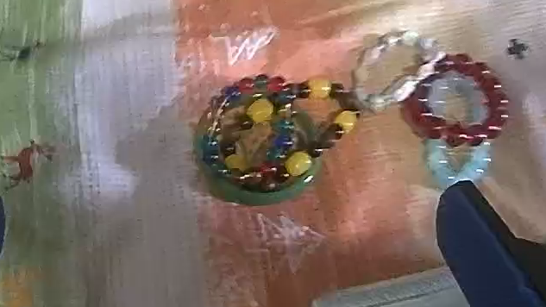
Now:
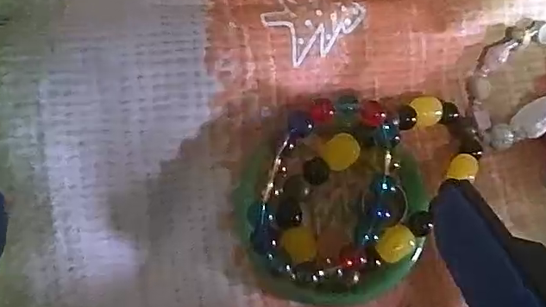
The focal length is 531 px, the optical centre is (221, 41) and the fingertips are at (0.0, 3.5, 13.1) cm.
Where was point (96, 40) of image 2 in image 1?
[109, 52]
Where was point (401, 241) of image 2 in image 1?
[301, 160]
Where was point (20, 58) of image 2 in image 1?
[62, 62]
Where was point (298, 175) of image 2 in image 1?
[232, 124]
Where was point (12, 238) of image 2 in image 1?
[53, 171]
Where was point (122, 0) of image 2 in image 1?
[125, 31]
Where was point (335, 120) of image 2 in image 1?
[253, 89]
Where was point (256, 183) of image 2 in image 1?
[207, 129]
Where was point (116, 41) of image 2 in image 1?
[121, 52]
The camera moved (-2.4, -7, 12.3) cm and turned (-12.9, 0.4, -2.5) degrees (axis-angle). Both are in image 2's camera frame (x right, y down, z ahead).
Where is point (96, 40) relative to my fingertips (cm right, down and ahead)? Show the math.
Match in image 1: (109, 52)
Lens distortion: small
With the camera's turn undone = (109, 52) rotated by (12.9, -0.4, 2.5) degrees = (105, -74)
Shift in y = -74 - 40 = -114 px
Pixels from centre = -74 - 41 = -115 px
Depth = (focal length × move down - pixels from centre × move ahead) / shift = (531 × (-7) - (-115) × 12.3) / (-114) = (-3717 - (-1414.5)) / (-114) = -2302.5 / (-114) = 20.2 cm
Right of the camera = (x - centre x) × depth / focal length = (96 - 221) × 20.2 / 531 = -4.8 cm
Down from the camera = (y - centre y) × depth / focal length = (40 - 41) × 20.2 / 531 = 0.0 cm
From the fingertips = (right, down, depth) - fingertips = (-4.8, 0.0, 20.2) - (0.0, 3.5, 13.1) = (-4.8, -3.5, 7.1) cm
Between the fingers? no
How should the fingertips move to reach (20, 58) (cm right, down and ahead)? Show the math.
Match in image 1: (62, 62)
Lens distortion: small
With the camera's turn undone = (62, 62) rotated by (12.9, -0.4, 2.5) degrees = (57, -66)
Shift in y = -66 - 58 = -124 px
Pixels from centre = -66 - 41 = -107 px
Depth = (focal length × move down - pixels from centre × move ahead) / shift = (531 × (-7) - (-107) × 12.3) / (-124) = (-3717 - (-1316.1)) / (-124) = -2400.9 / (-124) = 19.4 cm
Right of the camera ≈ -7.7 cm
Down from the camera ≈ 0.6 cm
From the fingertips = (right, down, depth) - fingertips = (-7.7, 0.6, 19.4) - (0.0, 3.5, 13.1) = (-7.7, -2.9, 6.3) cm
Between the fingers? no
